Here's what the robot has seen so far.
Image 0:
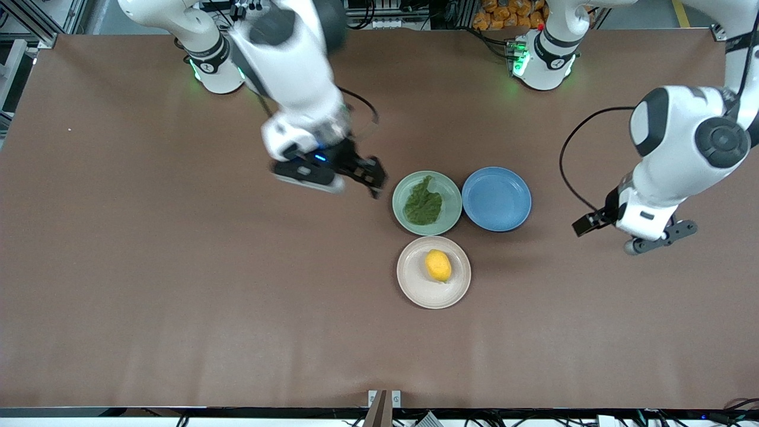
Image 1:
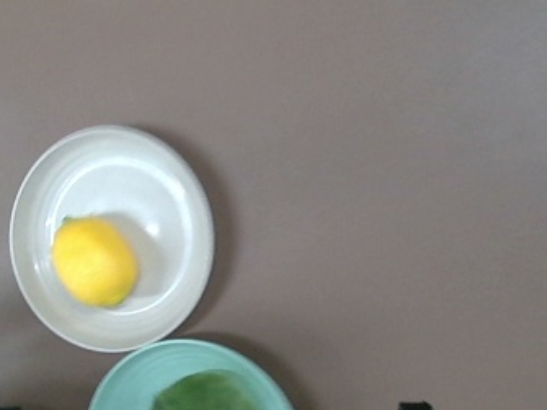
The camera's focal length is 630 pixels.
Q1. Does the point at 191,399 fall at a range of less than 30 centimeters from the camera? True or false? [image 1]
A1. False

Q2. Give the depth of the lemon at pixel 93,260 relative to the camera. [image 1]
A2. ~52.2 centimeters

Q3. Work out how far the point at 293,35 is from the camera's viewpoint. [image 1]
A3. ~52.6 centimeters

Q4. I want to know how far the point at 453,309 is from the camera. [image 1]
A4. ~50.4 centimeters

